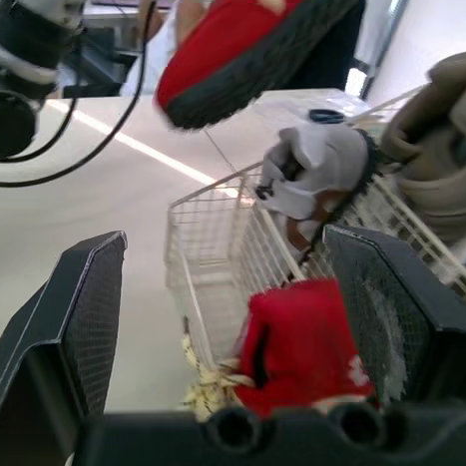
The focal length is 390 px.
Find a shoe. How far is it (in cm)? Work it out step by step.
Pixel: (433, 142)
Edges: (449, 58), (449, 242)
Apparent span = 242 - 58 = 184 px
Real span: about 10.7 cm
Depth = focal length * real span / apparent span = 390 * 10.7 / 184 = 22.7 cm
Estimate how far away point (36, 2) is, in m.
0.288
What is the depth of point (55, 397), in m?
0.064
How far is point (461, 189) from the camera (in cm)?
20.8
